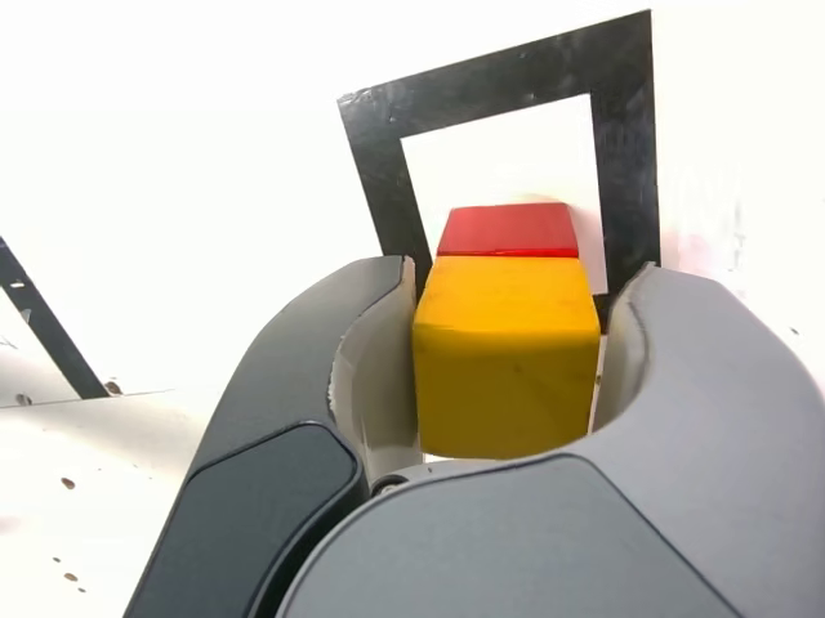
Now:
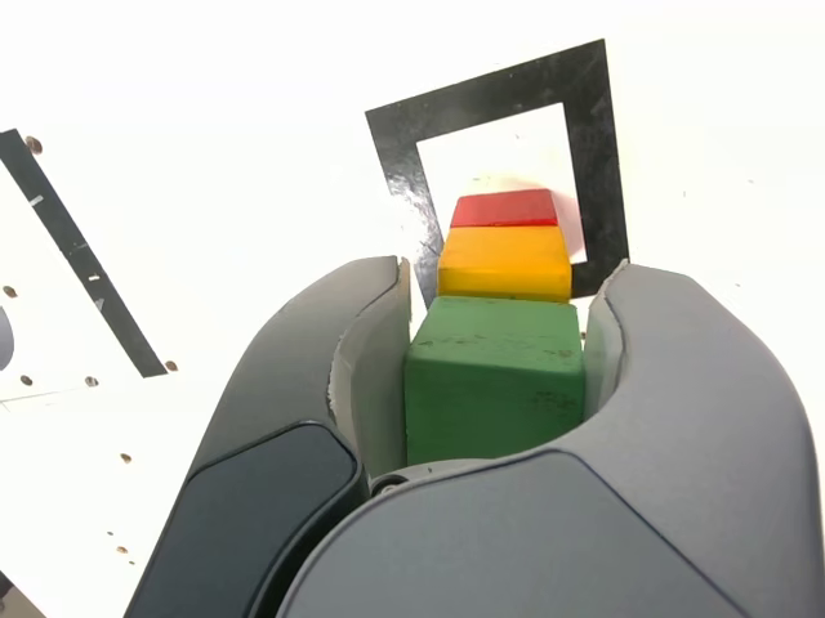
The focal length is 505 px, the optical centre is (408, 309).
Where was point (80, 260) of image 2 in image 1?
[1, 264]
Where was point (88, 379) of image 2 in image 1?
[19, 396]
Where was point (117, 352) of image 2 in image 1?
[51, 369]
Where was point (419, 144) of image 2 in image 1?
[404, 141]
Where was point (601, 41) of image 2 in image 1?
[645, 13]
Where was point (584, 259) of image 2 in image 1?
[606, 290]
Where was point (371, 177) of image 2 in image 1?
[345, 181]
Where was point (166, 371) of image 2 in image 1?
[108, 393]
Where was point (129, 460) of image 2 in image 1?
[72, 485]
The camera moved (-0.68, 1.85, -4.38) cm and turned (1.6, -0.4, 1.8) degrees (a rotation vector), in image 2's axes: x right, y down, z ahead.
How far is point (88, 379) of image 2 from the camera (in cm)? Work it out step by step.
In image 1: (19, 396)
Lens distortion: small
Without the rotation = (19, 396) rotated by (-1.6, 0.4, -1.8) degrees = (26, 422)
Parallax in x = 26 - 88 = -62 px
Pixels from centre = 26 - 408 = -382 px
Depth = (focal length · move right - pixels from centre · move ahead) / parallax = (505 · (-0.68) - (-382) · (-4.38)) / (-62) = (-343.4 - 1673.16) / (-62) = -2016.56 / (-62) = 32.5 cm
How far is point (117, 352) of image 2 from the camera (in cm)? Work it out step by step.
In image 1: (51, 369)
Lens distortion: small
Without the rotation = (51, 369) rotated by (-1.6, 0.4, -1.8) degrees = (57, 394)
Parallax in x = 57 - 117 = -60 px
Pixels from centre = 57 - 408 = -351 px
Depth = (focal length · move right - pixels from centre · move ahead) / parallax = (505 · (-0.68) - (-351) · (-4.38)) / (-60) = (-343.4 - 1537.38) / (-60) = -1880.78 / (-60) = 31.3 cm
